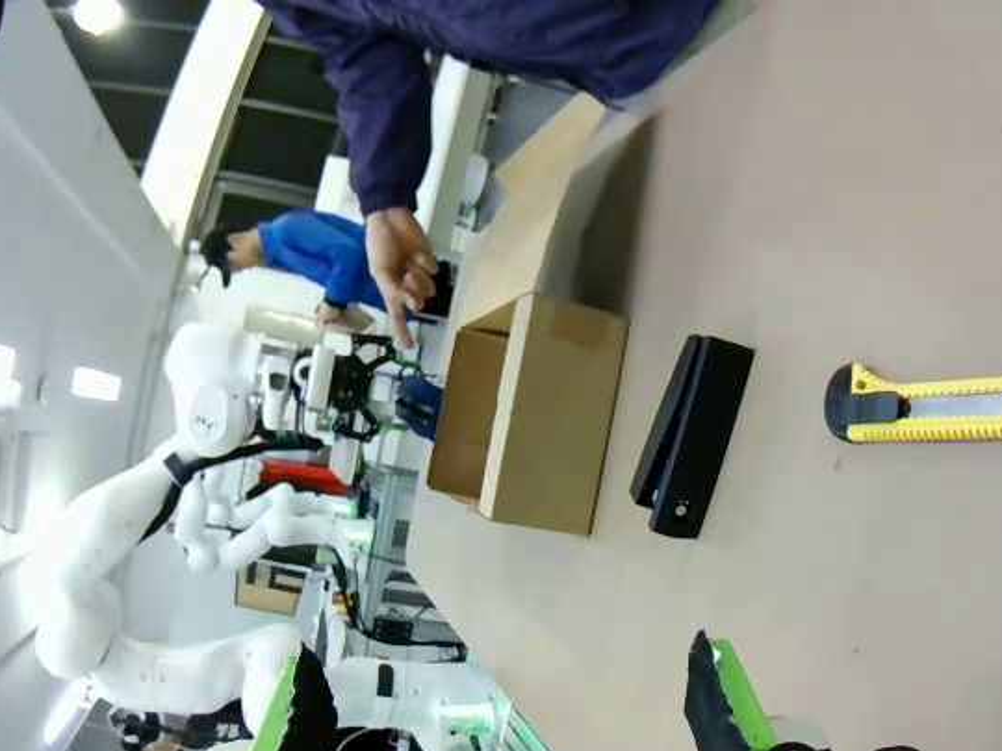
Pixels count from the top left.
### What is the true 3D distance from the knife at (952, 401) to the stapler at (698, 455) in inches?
Roughly 6.8 inches in a straight line.

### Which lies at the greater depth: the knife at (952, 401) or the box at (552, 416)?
the box

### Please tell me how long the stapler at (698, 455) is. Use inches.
around 4.8 inches

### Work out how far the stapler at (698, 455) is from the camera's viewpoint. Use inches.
Around 15.4 inches.

